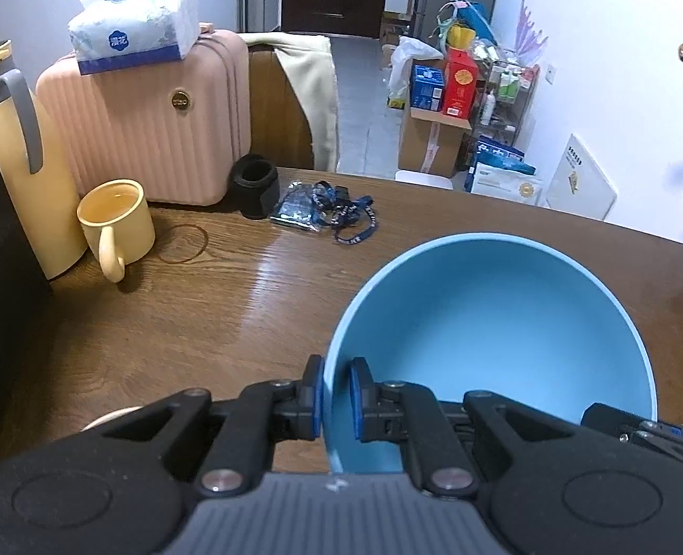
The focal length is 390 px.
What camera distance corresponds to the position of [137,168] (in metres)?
0.489

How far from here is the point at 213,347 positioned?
0.405 m

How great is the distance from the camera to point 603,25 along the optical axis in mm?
1007

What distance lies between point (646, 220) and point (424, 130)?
1.243 metres

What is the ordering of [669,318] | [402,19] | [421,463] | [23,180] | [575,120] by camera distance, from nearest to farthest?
[421,463]
[23,180]
[669,318]
[575,120]
[402,19]

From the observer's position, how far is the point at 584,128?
1.241m

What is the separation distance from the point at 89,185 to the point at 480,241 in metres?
0.586

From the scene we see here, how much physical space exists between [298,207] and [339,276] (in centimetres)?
13.5

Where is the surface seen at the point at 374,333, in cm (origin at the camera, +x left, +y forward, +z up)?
(-1.5, 17.1, -2.4)

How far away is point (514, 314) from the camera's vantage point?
0.191 metres

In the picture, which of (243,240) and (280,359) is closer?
(280,359)

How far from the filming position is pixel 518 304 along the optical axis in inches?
7.41

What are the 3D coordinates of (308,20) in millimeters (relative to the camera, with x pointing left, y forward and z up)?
(397, 3987, 3086)

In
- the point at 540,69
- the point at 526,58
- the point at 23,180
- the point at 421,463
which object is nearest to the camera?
the point at 421,463

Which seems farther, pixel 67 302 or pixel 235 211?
pixel 235 211

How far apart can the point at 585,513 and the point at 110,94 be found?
0.561m

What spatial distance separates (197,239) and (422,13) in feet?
9.214

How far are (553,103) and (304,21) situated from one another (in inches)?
145.15

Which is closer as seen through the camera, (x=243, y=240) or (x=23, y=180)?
(x=23, y=180)

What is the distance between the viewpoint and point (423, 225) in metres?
0.570

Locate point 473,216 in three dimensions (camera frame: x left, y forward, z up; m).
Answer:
(-0.210, 0.596, 0.097)

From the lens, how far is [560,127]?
144.1 centimetres

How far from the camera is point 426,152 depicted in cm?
197.7
